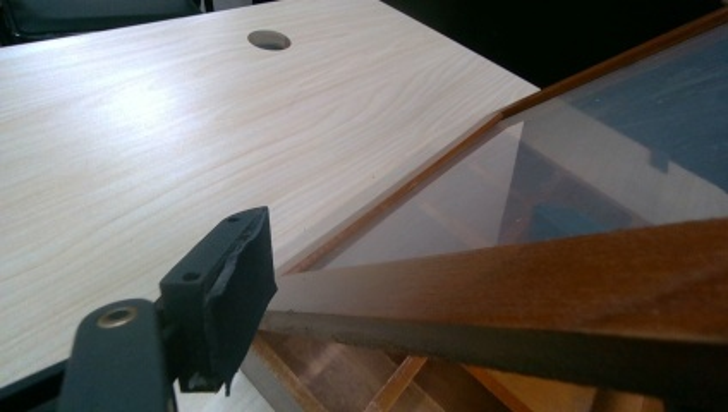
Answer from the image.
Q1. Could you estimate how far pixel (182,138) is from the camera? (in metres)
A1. About 0.304 metres.

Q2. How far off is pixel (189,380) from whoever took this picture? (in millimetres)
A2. About 68 millimetres from the camera.

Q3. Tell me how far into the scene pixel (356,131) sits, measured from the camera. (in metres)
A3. Looks like 0.358 metres.

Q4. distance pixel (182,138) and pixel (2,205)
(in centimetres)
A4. 12.0 centimetres or so.

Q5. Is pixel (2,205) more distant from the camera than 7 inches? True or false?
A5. True

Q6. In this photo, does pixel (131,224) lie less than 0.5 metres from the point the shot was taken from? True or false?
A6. True

